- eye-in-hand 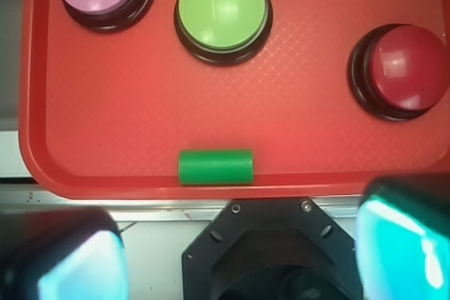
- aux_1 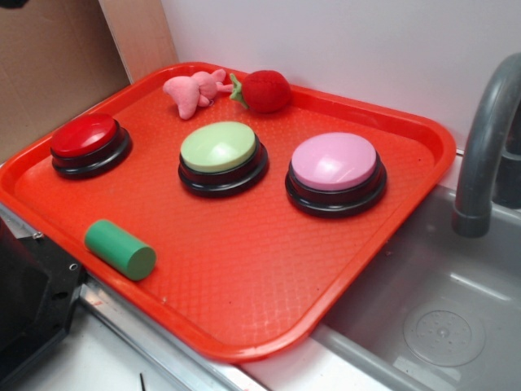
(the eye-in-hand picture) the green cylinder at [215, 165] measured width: 2.9 cm
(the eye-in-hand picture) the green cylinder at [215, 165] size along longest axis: 6.1 cm
